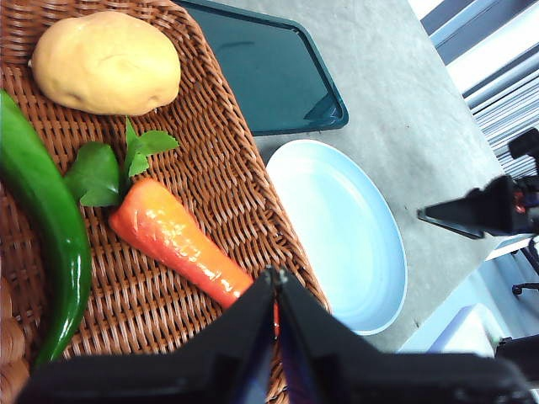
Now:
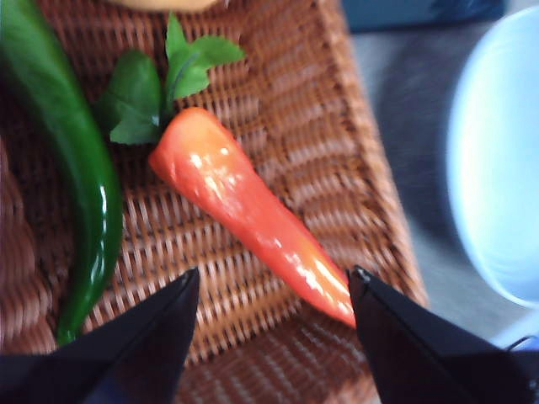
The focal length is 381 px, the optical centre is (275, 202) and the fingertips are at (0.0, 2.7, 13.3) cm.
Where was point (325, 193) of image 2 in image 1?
[247, 240]
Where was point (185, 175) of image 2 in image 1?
[146, 225]
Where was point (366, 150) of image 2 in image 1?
[275, 203]
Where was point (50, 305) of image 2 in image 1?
[23, 350]
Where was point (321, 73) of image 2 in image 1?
[235, 154]
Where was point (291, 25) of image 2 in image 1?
[210, 124]
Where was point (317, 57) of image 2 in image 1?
[231, 144]
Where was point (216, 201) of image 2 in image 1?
[170, 244]
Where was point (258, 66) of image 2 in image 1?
[185, 154]
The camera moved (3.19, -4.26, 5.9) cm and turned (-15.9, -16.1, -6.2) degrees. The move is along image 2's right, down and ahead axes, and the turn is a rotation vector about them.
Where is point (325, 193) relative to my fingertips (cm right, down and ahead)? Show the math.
Match in image 1: (247, 240)
Lens distortion: small
With the camera's turn undone = (247, 240) rotated by (15.9, 16.1, 6.2) degrees = (358, 135)
Disparity in y = 135 - 193 = -58 px
Pixels from centre = 135 - 202 = -67 px
Depth = (focal length * move down - pixels from centre * move ahead) / disparity = (381 * (-4.26) - (-67) * 5.9) / (-58) = (-1623.06 - (-395.3)) / (-58) = -1227.76 / (-58) = 21.2 cm
Right of the camera = (x - centre x) * depth / focal length = (325 - 275) * 21.2 / 381 = 2.8 cm
Down from the camera = (y - centre y) * depth / focal length = (193 - 202) * 21.2 / 381 = -0.5 cm
Offset = (right, down, depth) - fingertips = (2.8, -0.5, 21.2) - (0.0, 2.7, 13.3) = (2.8, -3.2, 7.9) cm
Is that point where the fingertips would close? no
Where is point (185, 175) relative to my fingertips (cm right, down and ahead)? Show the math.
Match in image 1: (146, 225)
Lens distortion: small
With the camera's turn undone = (146, 225) rotated by (15.9, 16.1, 6.2) degrees = (260, 111)
Disparity in x = 260 - 185 = 75 px
Pixels from centre = 260 - 275 = -15 px
Depth = (focal length * move right - pixels from centre * move ahead) / disparity = (381 * 3.19 - (-15) * 5.9) / 75 = (1215.39 - (-88.5)) / 75 = 1303.89 / 75 = 17.4 cm
Right of the camera = (x - centre x) * depth / focal length = (185 - 275) * 17.4 / 381 = -4.1 cm
Down from the camera = (y - centre y) * depth / focal length = (175 - 202) * 17.4 / 381 = -1.2 cm
Offset = (right, down, depth) - fingertips = (-4.1, -1.2, 17.4) - (0.0, 2.7, 13.3) = (-4.1, -3.9, 4.1) cm
Is that point where the fingertips would close? no
